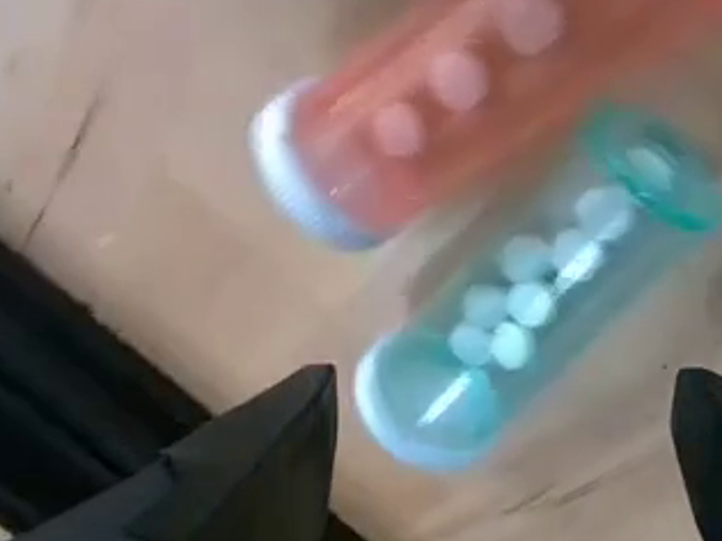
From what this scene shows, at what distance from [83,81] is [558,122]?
0.305 ft

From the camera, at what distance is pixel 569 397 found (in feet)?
0.45

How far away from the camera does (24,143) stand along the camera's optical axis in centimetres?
16.6

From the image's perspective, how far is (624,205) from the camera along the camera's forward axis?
0.11 meters

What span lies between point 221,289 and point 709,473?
4.23 inches

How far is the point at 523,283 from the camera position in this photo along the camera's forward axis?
125 mm

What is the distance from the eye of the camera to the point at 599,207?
0.367ft

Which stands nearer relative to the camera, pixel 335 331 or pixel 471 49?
pixel 471 49

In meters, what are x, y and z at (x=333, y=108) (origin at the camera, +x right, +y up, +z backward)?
(-0.004, 0.024, -0.112)

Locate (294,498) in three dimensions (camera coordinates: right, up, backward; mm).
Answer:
(-7, -26, -84)

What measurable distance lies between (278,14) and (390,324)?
0.06 m

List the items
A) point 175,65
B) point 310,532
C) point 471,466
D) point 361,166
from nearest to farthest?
point 310,532, point 361,166, point 175,65, point 471,466

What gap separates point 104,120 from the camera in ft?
0.50

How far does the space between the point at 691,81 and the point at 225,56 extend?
77mm

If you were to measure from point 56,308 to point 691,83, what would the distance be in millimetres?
150

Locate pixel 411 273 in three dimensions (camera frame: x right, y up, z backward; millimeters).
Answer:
(10, -1, -139)

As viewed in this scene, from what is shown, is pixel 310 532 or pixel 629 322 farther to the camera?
pixel 629 322

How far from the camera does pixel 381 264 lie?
0.463ft

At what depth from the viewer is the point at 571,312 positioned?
122 mm

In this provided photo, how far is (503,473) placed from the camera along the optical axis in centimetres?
15.7

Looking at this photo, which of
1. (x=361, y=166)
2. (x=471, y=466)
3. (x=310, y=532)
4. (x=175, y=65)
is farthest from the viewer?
(x=471, y=466)

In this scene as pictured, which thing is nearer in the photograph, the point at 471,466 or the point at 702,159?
the point at 702,159

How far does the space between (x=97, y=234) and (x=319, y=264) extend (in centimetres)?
5.6
